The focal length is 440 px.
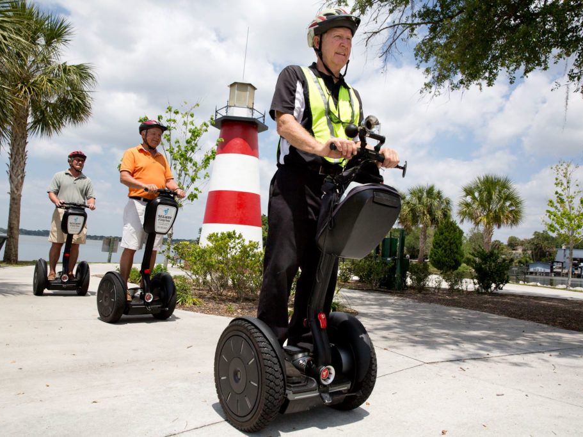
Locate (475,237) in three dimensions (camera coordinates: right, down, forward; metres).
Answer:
(29.12, 2.93, 69.35)

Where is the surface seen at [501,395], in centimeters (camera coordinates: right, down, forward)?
(136, 115, 284)

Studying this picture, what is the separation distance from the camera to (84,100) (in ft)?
45.8

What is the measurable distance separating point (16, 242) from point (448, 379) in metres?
14.6

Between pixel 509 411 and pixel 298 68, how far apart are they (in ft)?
7.46

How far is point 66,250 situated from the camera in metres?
6.22

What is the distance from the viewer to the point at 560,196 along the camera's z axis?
19.5 m

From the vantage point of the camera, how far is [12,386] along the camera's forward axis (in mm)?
2505

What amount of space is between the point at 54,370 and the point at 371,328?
3.39 m

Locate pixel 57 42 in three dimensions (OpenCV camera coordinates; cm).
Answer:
(-724, -546, 1357)

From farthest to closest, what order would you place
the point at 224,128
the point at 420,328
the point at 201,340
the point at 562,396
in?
the point at 224,128
the point at 420,328
the point at 201,340
the point at 562,396

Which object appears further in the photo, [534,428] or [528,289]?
[528,289]

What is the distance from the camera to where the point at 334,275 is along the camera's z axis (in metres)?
2.28

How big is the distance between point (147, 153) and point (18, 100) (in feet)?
12.5

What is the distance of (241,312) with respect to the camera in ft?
19.3

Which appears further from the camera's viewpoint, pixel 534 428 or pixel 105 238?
pixel 105 238

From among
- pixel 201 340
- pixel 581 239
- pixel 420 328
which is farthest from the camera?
pixel 581 239

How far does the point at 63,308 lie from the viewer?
16.9 feet

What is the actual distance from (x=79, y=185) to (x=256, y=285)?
9.94 feet

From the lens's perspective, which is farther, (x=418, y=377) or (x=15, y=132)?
(x=15, y=132)

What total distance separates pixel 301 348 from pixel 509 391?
1.67 meters

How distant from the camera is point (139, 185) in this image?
432 centimetres

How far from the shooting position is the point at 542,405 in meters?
2.70
